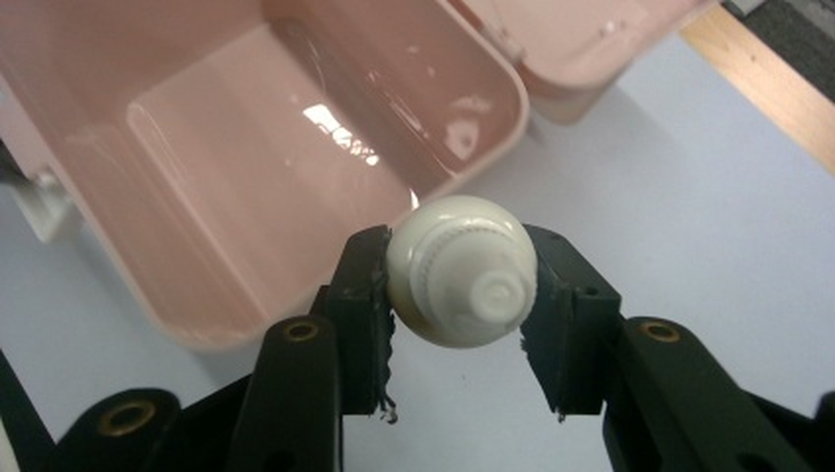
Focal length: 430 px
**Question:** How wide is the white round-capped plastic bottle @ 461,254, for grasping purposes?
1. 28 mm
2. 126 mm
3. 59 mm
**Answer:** 1

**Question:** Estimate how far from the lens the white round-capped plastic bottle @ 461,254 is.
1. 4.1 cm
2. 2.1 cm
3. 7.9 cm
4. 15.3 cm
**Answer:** 3

